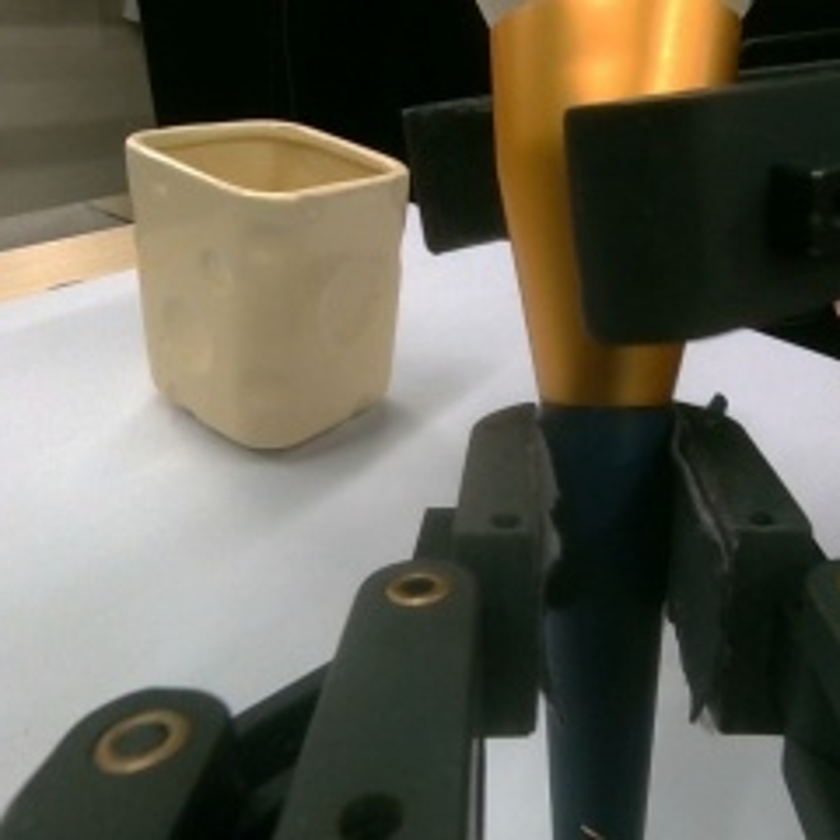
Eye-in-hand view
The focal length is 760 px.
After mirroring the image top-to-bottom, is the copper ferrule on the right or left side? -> right
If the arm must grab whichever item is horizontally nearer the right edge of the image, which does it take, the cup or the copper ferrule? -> the copper ferrule
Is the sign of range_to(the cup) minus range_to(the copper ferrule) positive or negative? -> positive
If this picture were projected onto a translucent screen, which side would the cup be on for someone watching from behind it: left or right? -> right
